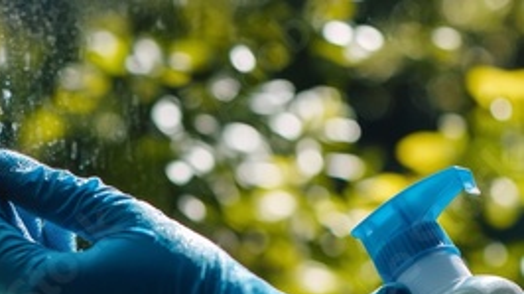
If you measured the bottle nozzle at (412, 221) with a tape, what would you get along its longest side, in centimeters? About 8.5 cm, I think.
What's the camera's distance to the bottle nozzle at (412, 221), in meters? Depth: 1.213 m.
